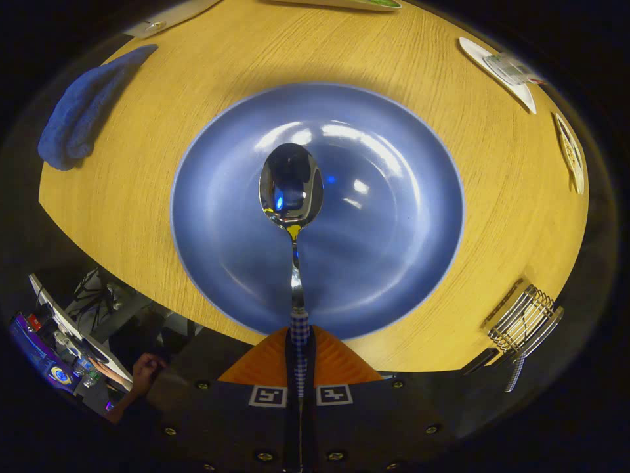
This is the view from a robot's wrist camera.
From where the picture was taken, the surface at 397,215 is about 0.153 meters away.
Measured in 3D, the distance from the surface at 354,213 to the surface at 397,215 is 0.033 meters.
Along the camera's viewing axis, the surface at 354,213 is 0.154 meters out.
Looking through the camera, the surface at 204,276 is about 0.143 meters away.
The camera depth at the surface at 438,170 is 0.129 meters.
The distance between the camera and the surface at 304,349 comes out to 0.115 meters.
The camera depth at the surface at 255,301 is 0.163 meters.
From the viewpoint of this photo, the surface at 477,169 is 0.148 meters away.
